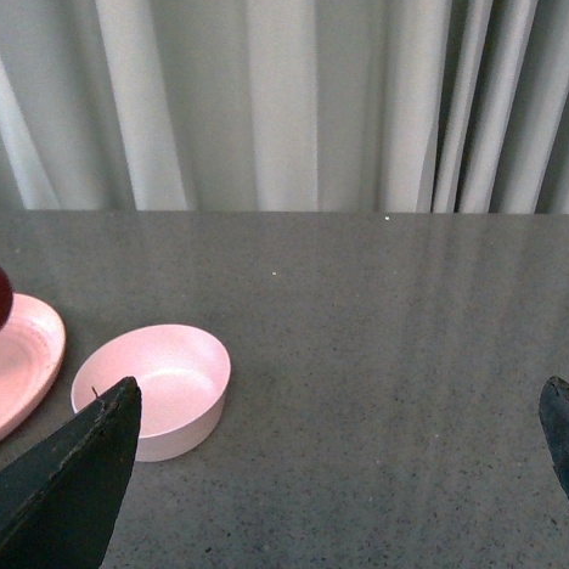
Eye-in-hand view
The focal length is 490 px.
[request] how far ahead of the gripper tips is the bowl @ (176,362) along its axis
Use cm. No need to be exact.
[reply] 26 cm ahead.
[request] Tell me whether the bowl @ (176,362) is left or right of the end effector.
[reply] The bowl @ (176,362)? left.
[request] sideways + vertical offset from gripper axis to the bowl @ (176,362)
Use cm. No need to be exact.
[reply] The gripper should go 12 cm to the left and 21 cm down.
